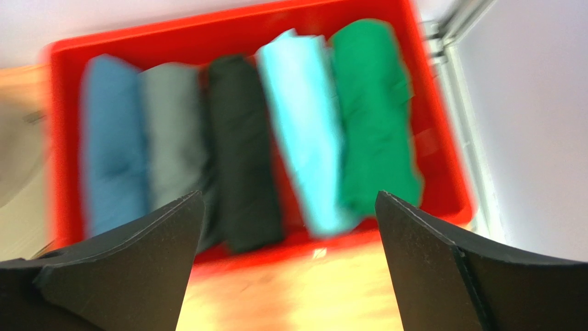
For alignment with the green roll near (372, 79), what lateral step should the arm take? Tell me briefly. -> About 95 mm to the right.
Along the line the hand is pointing, how far ahead of the fingertips does the green roll near (372, 79) lie? Tell me briefly. -> Around 209 mm forward.
